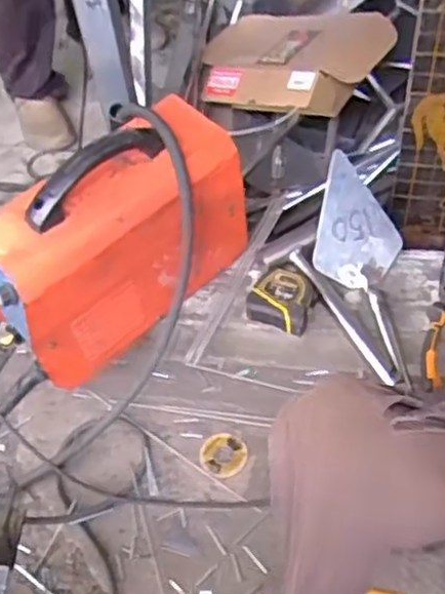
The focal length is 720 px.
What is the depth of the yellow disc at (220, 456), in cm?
96.4
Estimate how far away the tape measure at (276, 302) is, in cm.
93.6
